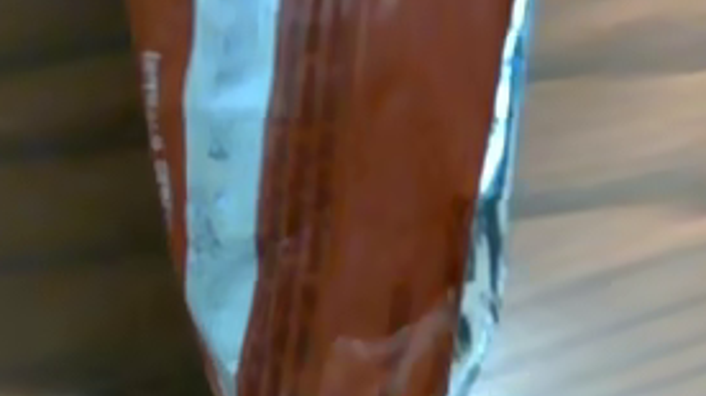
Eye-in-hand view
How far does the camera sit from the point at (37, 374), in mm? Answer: 102 mm
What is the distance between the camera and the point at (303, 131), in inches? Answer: 2.4 in
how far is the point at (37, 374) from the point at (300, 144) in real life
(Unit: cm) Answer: 6.0 cm
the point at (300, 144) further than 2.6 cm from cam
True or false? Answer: true
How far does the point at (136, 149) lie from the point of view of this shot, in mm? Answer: 99 mm
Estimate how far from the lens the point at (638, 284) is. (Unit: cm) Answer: 11.9 cm
